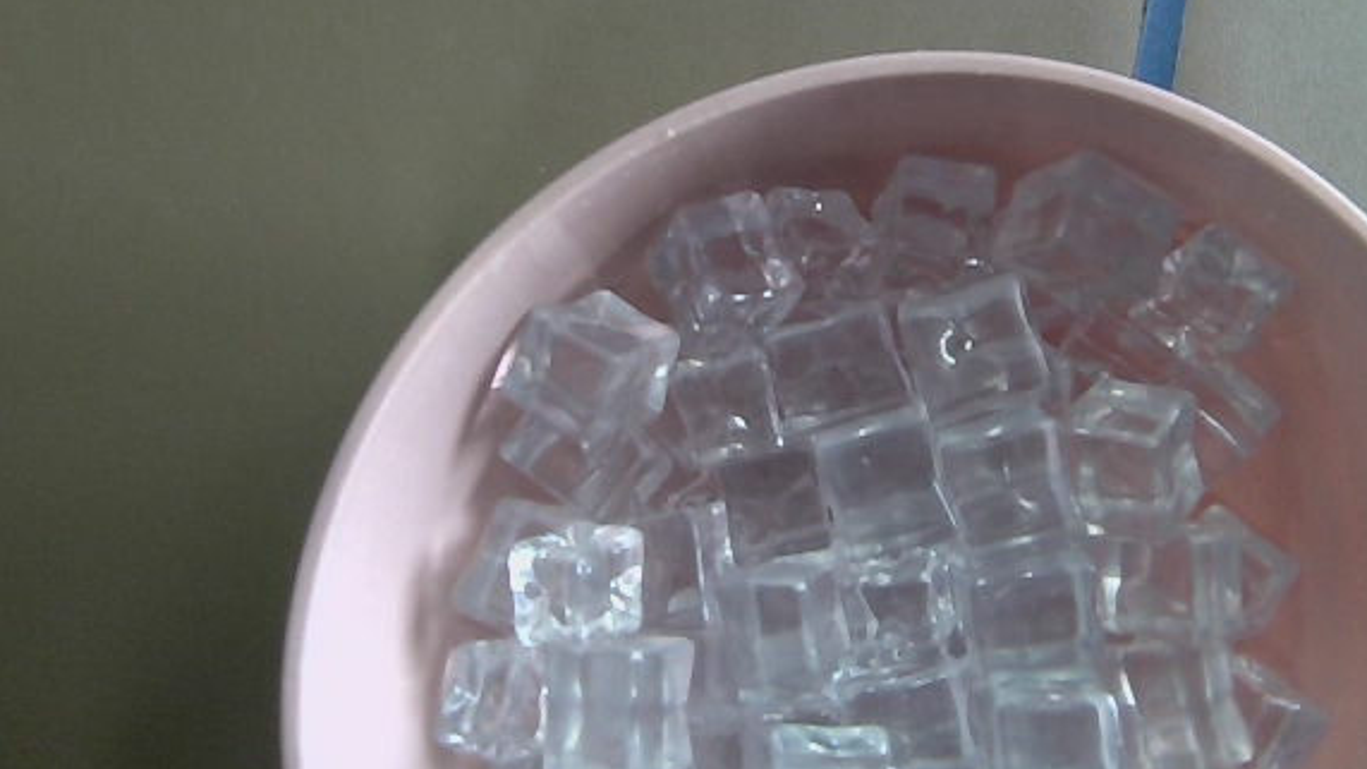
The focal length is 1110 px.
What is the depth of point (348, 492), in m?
0.17
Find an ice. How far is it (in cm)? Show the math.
Pixel: (616, 734)
Endpoints: (547, 715), (683, 715)
Size in pixels = 683 − 547 = 136 px
Actual size ≈ 2.5 cm
Distance from the camera = focal length × actual size / size in pixels = 1110 × 2.5 / 136 = 20.4 cm
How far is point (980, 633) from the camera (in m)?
0.21
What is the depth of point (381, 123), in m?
0.26
